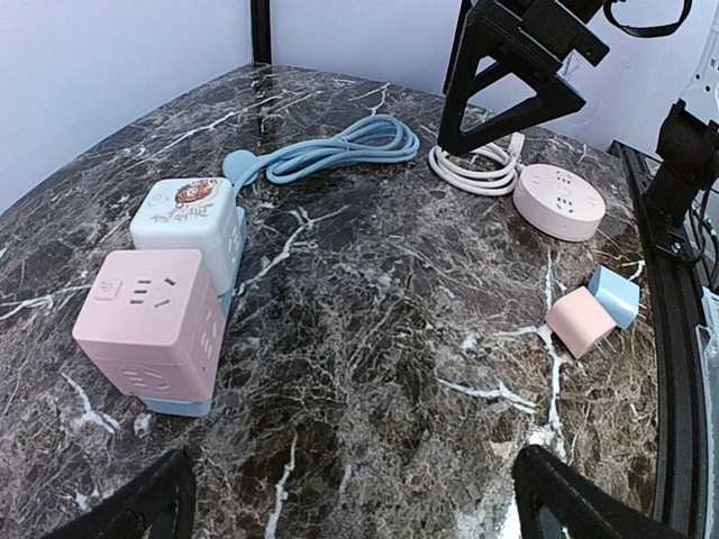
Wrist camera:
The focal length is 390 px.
### whats closer to the camera the spot at pixel x=381, y=401 or the spot at pixel x=272, y=286
Use a full sentence.
Looking at the spot at pixel x=381, y=401 and the spot at pixel x=272, y=286, the camera sits closer to the spot at pixel x=381, y=401.

### Is the spot at pixel x=24, y=165 more distant from the camera than 0.81 meters?
No.

### Of the spot at pixel x=218, y=193 and the spot at pixel x=306, y=491, which is a longer way from the camera? Use a full sentence.
From the camera's viewpoint, the farther of the spot at pixel x=218, y=193 and the spot at pixel x=306, y=491 is the spot at pixel x=218, y=193.

### Which is closer to where the photo was taken from, the spot at pixel x=251, y=261 or the spot at pixel x=535, y=107? Use a full sentence.
When the spot at pixel x=251, y=261 and the spot at pixel x=535, y=107 are compared by distance to the camera, the closer is the spot at pixel x=535, y=107.

### Distance between the spot at pixel x=218, y=193 and the spot at pixel x=381, y=401 please
In m, please. Round it. Use a full sentence.
The direct distance between the spot at pixel x=218, y=193 and the spot at pixel x=381, y=401 works out to 0.16 meters.

